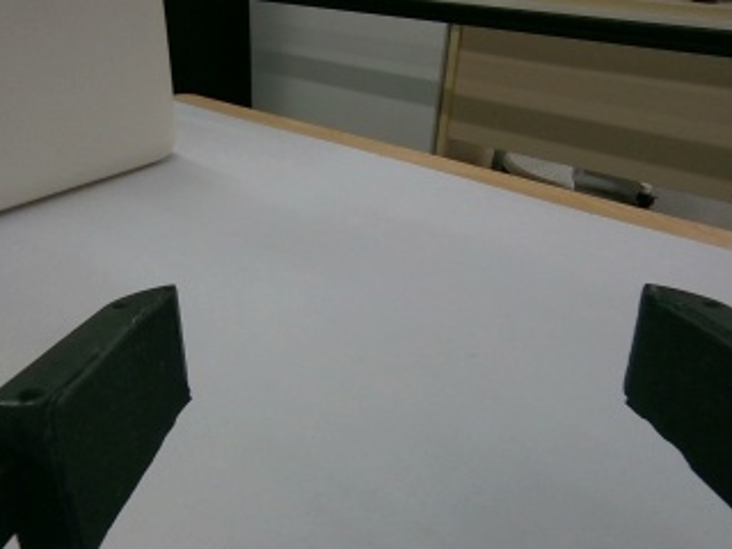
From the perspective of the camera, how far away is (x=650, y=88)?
1.22 metres

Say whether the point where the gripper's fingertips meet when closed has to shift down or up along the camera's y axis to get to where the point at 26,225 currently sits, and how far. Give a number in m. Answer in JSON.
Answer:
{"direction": "up", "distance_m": 0.040}

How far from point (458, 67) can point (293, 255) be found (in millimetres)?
1310

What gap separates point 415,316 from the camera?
0.27m

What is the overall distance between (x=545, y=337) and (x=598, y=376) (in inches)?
1.31

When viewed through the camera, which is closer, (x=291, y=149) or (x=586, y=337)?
(x=586, y=337)

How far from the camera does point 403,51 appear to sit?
1.47m

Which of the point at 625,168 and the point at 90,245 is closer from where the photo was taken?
the point at 90,245

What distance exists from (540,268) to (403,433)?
168mm

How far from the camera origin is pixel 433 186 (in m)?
0.43

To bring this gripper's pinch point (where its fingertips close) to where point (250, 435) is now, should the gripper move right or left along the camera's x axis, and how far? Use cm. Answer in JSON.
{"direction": "left", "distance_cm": 5.4}

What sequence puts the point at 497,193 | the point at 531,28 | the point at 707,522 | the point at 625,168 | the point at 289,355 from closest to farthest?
the point at 707,522 < the point at 289,355 < the point at 497,193 < the point at 531,28 < the point at 625,168

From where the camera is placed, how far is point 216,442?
195mm

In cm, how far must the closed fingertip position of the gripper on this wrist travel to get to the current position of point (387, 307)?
16.6

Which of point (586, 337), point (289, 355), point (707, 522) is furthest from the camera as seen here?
point (586, 337)

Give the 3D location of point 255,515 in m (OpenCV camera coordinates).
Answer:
(-0.038, 0.083, 0.171)

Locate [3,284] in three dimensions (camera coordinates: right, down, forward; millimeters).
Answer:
(-203, 6, 275)

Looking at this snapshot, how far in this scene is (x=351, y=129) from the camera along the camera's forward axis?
5.550 ft

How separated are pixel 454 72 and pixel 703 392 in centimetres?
152.4

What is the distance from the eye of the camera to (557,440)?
20.5cm

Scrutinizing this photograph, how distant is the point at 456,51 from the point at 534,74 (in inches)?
9.23

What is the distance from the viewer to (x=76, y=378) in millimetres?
64

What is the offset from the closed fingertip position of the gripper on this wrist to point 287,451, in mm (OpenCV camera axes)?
(-39, 63, 81)

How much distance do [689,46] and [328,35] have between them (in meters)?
1.04

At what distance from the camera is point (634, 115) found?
1.26m

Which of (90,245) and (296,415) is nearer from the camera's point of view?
(296,415)

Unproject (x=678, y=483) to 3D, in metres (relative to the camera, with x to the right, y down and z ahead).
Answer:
(0.120, 0.081, 0.191)
